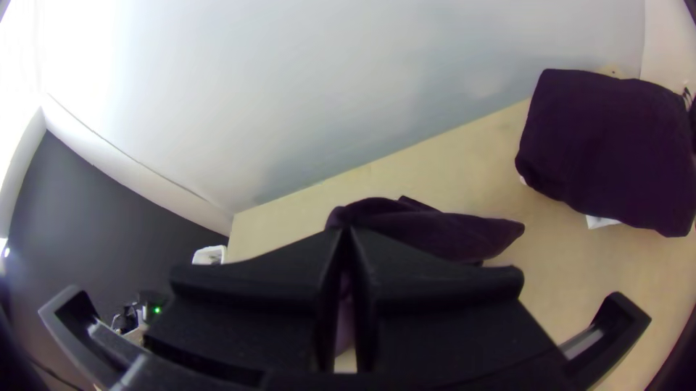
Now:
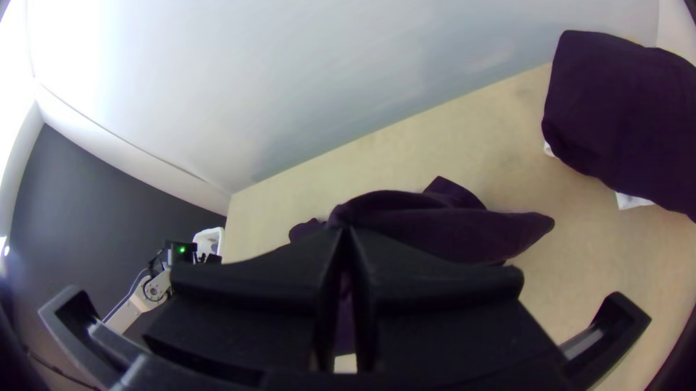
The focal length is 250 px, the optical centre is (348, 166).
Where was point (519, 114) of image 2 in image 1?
[500, 147]
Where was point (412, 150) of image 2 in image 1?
[404, 179]
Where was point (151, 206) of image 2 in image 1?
[151, 221]
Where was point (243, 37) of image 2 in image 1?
[253, 70]
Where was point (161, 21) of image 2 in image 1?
[174, 48]
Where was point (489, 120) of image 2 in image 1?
[473, 153]
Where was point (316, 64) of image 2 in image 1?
[319, 98]
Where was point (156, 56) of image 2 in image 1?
[168, 81]
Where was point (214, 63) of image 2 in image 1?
[223, 92]
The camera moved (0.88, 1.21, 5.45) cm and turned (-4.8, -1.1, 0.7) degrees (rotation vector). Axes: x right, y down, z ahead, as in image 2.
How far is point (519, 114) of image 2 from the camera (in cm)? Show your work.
In image 1: (500, 147)
Lens distortion: too large to triangulate
Depth by eye: about 30.3 cm
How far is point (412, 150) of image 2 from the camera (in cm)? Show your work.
In image 1: (404, 179)
Lens distortion: small
With the camera's turn undone = (404, 179) rotated by (4.8, 1.1, -0.7) degrees = (409, 157)
Disparity in y = 157 - 150 = 7 px, too small to triangulate
Depth by eye: about 41.2 cm
